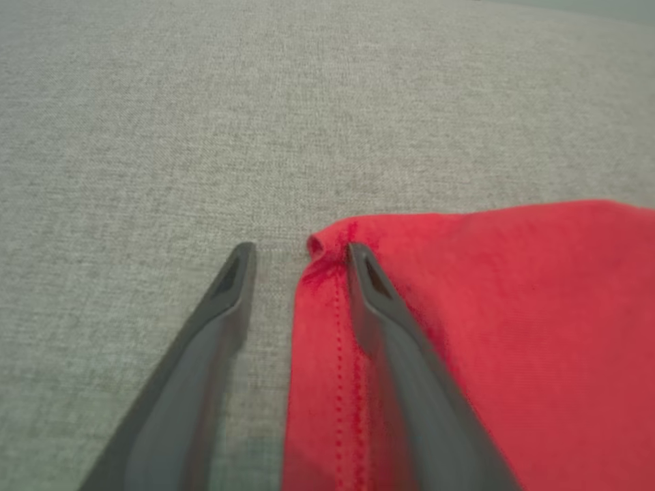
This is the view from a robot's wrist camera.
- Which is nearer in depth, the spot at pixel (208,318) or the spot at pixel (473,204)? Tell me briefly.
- The spot at pixel (208,318) is in front.
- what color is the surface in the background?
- gray
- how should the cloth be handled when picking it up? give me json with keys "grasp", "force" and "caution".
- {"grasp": "pinch the stitched edge near the corner between the two fingers", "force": "gentle but firm enough that it doesn't slip", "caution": "lift slowly so the fabric doesn't bunch up or snag"}
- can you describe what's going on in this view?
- a two-fingered gripper is reaching over a plain gray surface toward a piece of red fabric. the fabric has a stitched edge and fills the lower right of the view, with one finger over it and the other off to its left.
